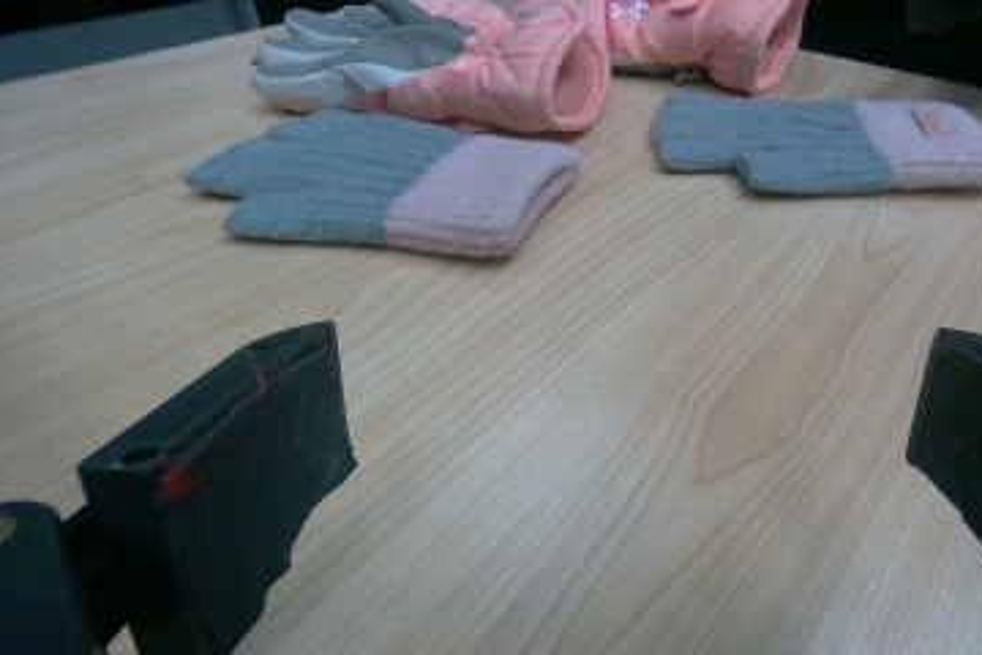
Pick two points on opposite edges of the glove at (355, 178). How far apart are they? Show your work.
Real size ~ 15.7 cm
Opposite edges: (198, 166), (557, 195)
Size in pixels = sqrt((557 - 198)**2 + (195 - 166)**2) = 360 px
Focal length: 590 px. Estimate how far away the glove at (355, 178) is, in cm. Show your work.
Distance = focal length * real size / size in pixels = 590 * 15.7 / 360 = 25.7 cm
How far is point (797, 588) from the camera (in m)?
0.126
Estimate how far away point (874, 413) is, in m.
0.164
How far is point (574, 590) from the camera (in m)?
0.125
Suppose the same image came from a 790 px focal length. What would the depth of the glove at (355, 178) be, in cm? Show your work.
Distance = focal length * real size / size in pixels = 790 * 15.7 / 360 = 34.5 cm
